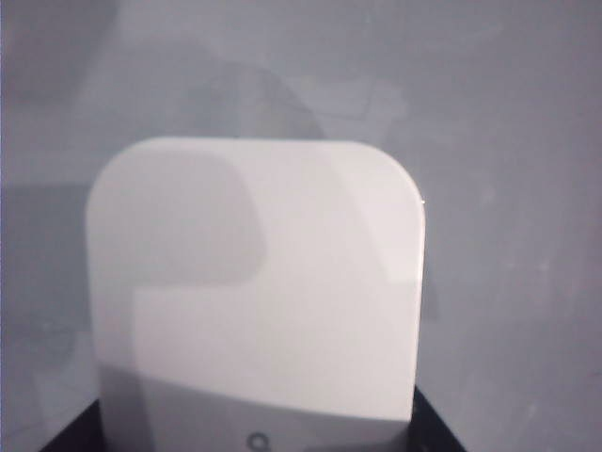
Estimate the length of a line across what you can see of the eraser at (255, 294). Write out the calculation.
True size ≈ 6.0 cm
Edge pixels: (89, 294), (420, 294)
Size in the image = 420 - 89 = 331 px
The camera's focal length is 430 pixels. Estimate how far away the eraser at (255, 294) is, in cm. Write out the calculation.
Depth = focal length * true size / size in the image = 430 * 6.0 / 331 = 7.8 cm
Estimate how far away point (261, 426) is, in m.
0.081
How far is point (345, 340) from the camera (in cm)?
8.0
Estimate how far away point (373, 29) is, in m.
0.163
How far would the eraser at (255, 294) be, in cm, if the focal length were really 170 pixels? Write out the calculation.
Depth = focal length * true size / size in the image = 170 * 6.0 / 331 = 3.1 cm
